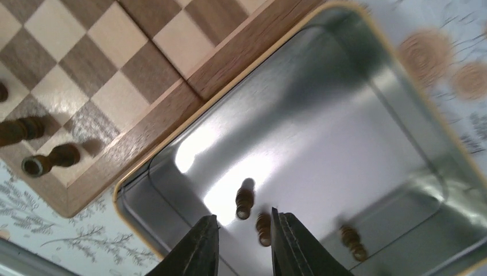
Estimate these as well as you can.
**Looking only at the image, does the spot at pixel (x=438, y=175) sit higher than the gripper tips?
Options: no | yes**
yes

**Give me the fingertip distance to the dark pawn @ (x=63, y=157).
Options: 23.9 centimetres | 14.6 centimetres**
14.6 centimetres

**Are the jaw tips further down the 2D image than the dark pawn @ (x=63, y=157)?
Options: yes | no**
yes

